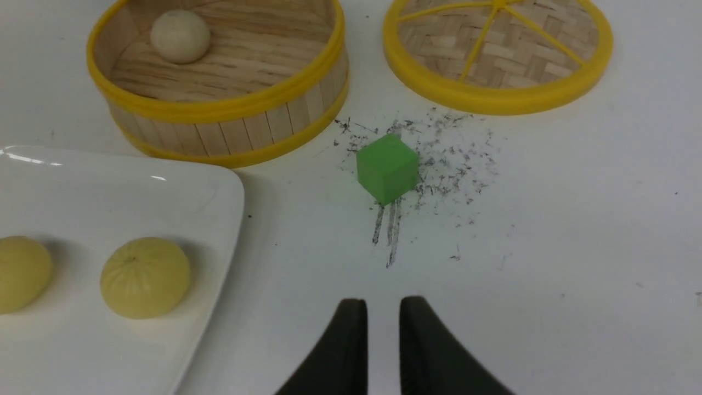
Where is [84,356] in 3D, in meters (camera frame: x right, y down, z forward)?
(-0.173, 0.094, 0.311)

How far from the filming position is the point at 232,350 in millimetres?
315

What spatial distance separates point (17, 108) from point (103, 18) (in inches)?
5.06

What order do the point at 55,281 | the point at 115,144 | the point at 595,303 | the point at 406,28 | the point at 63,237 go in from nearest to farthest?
the point at 595,303 → the point at 55,281 → the point at 63,237 → the point at 115,144 → the point at 406,28

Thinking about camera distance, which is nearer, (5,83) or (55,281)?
(55,281)

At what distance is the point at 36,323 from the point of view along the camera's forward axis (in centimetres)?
32.7

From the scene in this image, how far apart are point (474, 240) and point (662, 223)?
136 millimetres

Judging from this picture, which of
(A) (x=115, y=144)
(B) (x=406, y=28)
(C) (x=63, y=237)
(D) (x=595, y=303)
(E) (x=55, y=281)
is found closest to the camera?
(D) (x=595, y=303)

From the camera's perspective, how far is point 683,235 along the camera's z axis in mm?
354

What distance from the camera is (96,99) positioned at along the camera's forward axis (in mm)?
480

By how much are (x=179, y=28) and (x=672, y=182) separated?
1.402 feet

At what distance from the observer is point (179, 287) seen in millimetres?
315

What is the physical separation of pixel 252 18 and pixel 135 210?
0.230 metres

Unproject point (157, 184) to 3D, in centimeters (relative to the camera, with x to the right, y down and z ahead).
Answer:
(-16.0, -1.7, 39.1)

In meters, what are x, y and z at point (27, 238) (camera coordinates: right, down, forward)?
(-0.225, 0.021, 0.335)

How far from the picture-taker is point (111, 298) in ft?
0.987

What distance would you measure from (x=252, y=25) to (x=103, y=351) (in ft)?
1.075

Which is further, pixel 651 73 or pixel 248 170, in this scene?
pixel 651 73

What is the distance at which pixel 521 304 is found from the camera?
12.83 inches

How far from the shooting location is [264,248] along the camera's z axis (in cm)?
36.3

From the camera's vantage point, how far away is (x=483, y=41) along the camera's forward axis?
1.502 ft

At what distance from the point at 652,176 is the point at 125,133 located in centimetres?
42.8

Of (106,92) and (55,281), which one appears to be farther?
(106,92)
